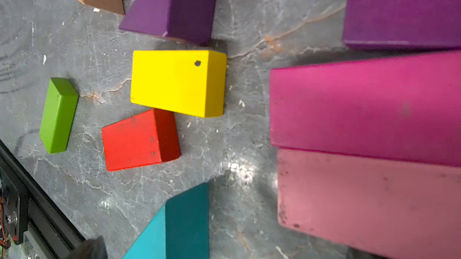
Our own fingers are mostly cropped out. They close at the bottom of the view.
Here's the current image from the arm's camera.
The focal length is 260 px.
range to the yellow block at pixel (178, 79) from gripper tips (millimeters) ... 76
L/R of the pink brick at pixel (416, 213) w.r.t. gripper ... right
